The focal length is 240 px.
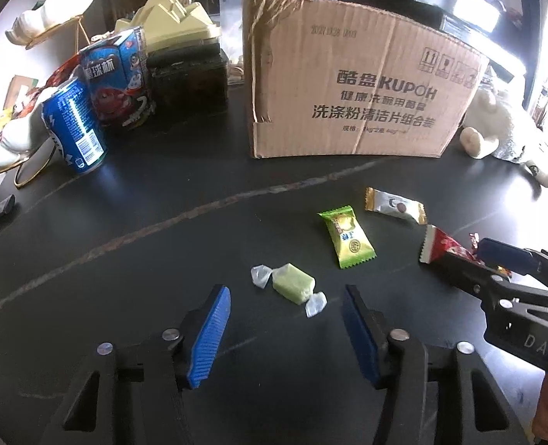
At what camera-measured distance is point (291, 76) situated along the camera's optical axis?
0.151 meters

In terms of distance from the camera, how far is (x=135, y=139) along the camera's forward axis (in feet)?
0.826

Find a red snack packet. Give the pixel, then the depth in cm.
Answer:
[439, 246], 15.5 cm

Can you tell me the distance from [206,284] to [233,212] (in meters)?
0.062

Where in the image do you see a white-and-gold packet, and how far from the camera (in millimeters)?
(397, 205), 182 millimeters

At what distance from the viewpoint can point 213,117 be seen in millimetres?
273

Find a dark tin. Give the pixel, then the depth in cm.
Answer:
(189, 77), 24.9 cm

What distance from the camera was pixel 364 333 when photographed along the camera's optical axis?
79 mm

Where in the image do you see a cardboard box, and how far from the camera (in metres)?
[350, 81], 0.156 metres

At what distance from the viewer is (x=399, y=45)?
0.411 ft

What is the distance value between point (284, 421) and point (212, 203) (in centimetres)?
16.8

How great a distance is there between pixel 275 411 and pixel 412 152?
275mm

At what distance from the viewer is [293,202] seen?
0.194 meters

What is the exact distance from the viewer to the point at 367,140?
0.695 feet

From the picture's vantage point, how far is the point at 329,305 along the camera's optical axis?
145mm

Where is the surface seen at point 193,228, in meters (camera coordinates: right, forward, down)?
(-0.062, 0.179, 0.004)

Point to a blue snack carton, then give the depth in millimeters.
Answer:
[121,77], 205 millimeters

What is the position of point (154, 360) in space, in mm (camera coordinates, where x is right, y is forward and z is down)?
(-40, 61, 44)

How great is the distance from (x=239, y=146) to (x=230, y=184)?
0.055 meters

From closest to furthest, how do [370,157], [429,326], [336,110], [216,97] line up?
[429,326] < [336,110] < [370,157] < [216,97]

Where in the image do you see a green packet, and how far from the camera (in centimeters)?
(348, 242), 16.2 centimeters

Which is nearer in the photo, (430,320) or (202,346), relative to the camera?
(202,346)

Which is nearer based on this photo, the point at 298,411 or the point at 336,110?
the point at 298,411
